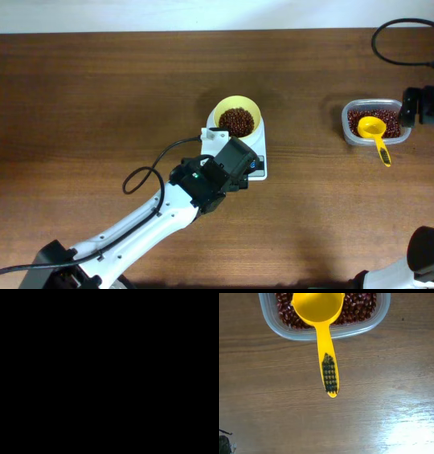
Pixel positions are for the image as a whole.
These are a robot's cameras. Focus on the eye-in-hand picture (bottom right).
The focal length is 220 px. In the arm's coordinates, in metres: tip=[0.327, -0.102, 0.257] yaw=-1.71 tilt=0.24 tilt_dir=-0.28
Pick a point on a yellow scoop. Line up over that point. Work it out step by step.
Yellow scoop: pixel (321, 331)
Where the gripper would land: (332, 372)
Gap right in the image ≈ -0.013 m
Gap up in the image ≈ 0.049 m
Image right, in the arm's axes = (cos(yaw), sin(yaw)) = (cos(-1.71), sin(-1.71)) = (-0.139, -0.990)
Image up, in the arm's axes = (-sin(yaw), cos(yaw)) = (0.990, -0.139)
Move = gap right · image right + gap up · image up = -0.013 · (-0.139, -0.990) + 0.049 · (0.990, -0.139) = (0.050, 0.006) m
Goal = tip + move = (0.327, -0.102) + (0.050, 0.006) = (0.377, -0.096) m
Length of the move = √(0.050² + 0.006²) = 0.050 m
Already lined up (within 0.02 m)? 0.050 ≥ 0.02, so no
